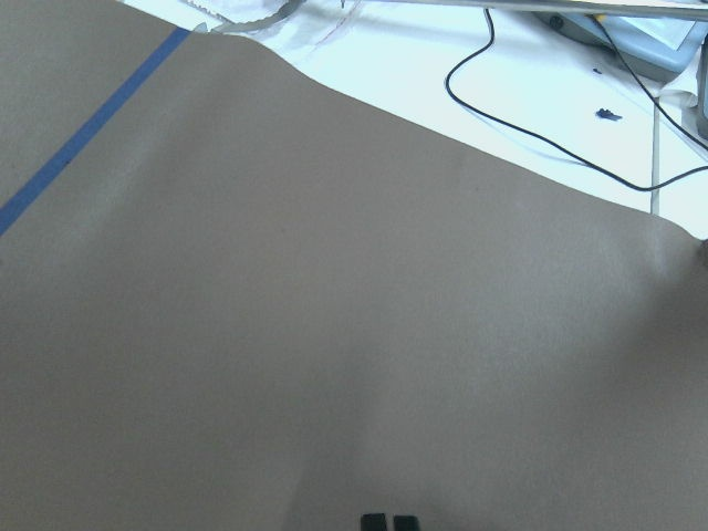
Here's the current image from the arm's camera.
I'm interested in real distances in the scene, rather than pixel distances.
How long would a straight line from point column 602, row 487 to point column 153, row 489 be? about 19.8 cm
the depth at point column 642, row 345? about 28.3 cm
So how far away from us is point column 153, row 489 in this picture? about 20.2 cm
I want to know how far point column 443, row 450 is from the camera. about 23.2 cm
